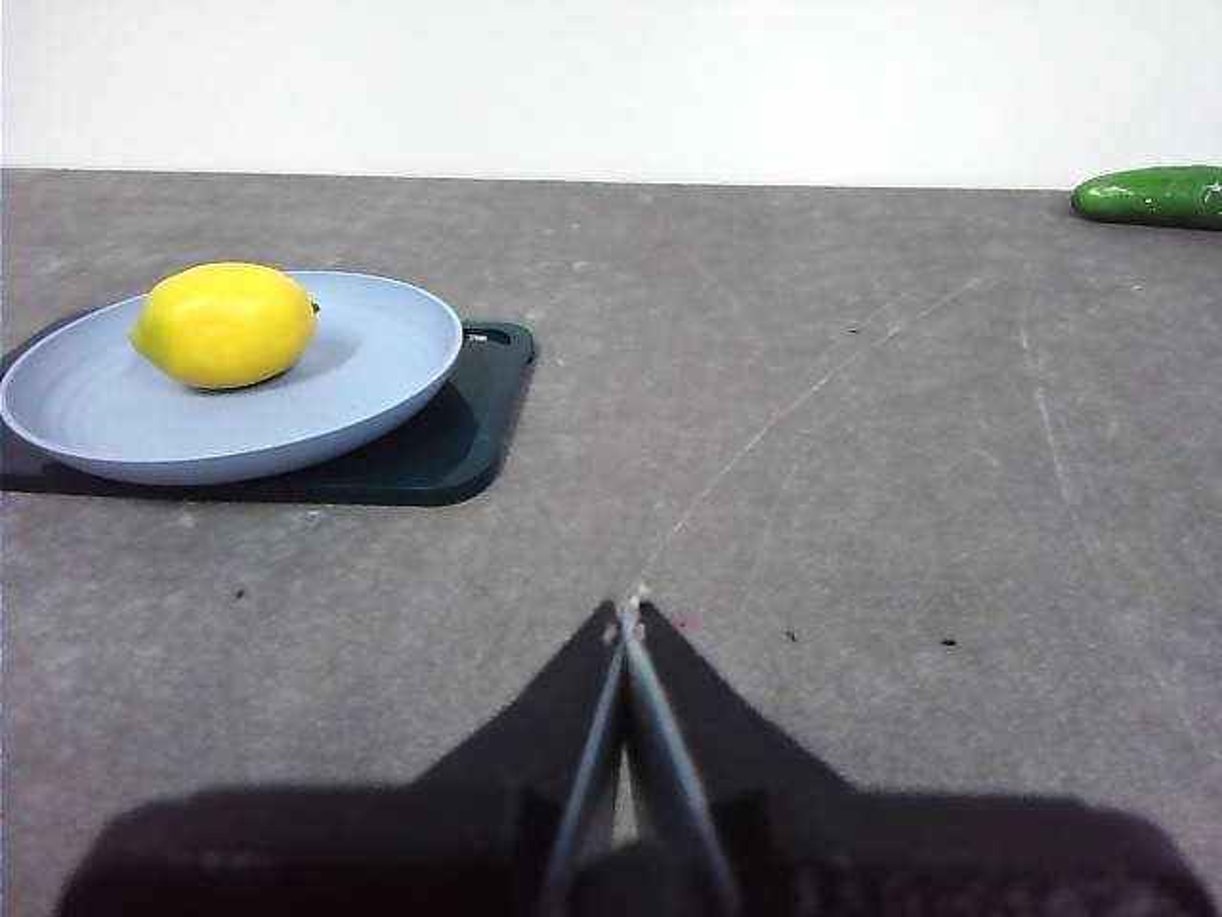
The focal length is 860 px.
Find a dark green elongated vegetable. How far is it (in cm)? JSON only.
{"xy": [1150, 191], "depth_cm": 62.4}
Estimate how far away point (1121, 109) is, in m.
0.683
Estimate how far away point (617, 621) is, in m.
0.122
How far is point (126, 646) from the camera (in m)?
0.290
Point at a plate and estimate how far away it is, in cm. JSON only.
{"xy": [363, 390], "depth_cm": 41.3}
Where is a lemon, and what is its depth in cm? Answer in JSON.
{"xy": [226, 325], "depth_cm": 38.1}
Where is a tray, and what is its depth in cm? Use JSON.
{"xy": [476, 411], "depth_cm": 40.4}
